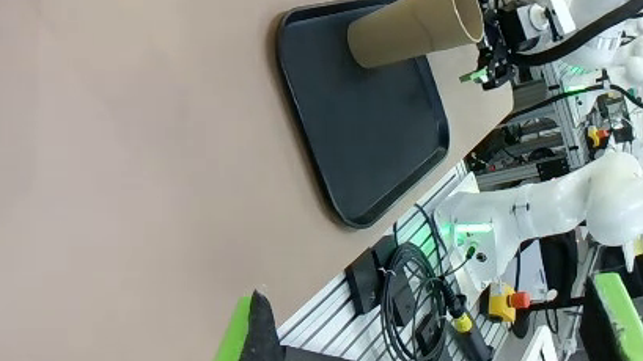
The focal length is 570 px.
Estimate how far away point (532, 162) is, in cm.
272.8
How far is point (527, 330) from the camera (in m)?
1.309
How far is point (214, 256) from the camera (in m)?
0.473
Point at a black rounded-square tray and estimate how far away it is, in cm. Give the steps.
Location: (374, 129)
Opposite edges: (330, 3), (400, 197)
Size in the image = √((400 - 330)² + (197 - 3)²) = 206 px
True size ≈ 26.5 cm
Distance from the camera = focal length × true size / size in the image = 570 × 26.5 / 206 = 73.3 cm
